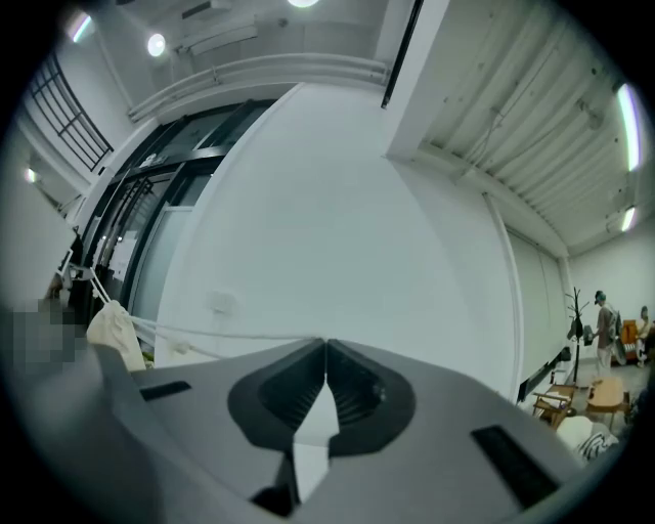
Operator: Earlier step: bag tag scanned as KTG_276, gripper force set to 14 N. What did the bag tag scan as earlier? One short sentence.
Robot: The bag tag scanned as KTG_276.
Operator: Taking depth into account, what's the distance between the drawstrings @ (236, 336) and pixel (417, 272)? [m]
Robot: 0.887 m.
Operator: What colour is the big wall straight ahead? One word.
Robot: White
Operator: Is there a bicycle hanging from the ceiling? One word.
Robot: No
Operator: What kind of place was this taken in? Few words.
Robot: Indoor room with high ceilings
